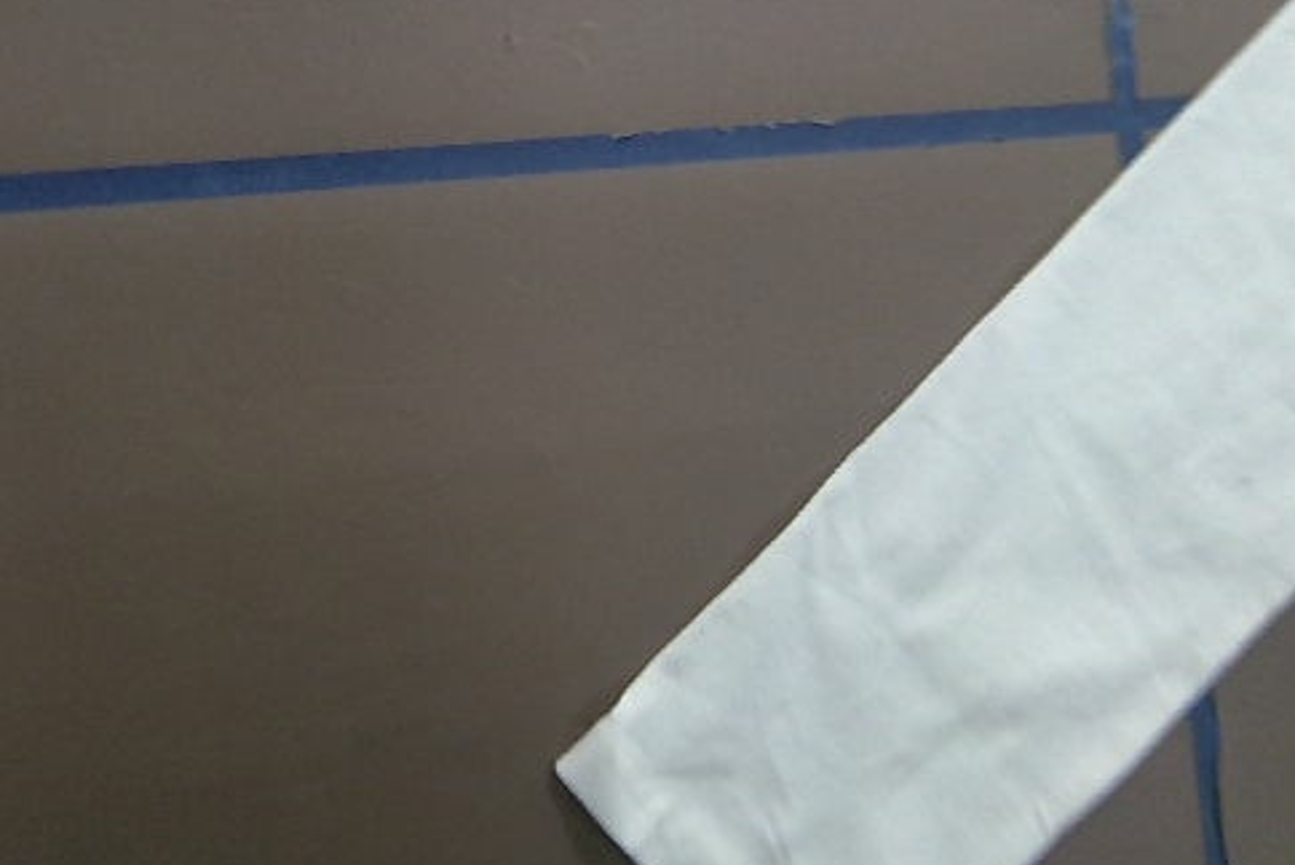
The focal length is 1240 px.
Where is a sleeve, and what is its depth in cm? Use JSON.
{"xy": [1007, 662], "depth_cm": 32.9}
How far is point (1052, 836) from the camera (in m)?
0.329
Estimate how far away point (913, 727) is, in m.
0.324
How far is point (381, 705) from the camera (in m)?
0.304
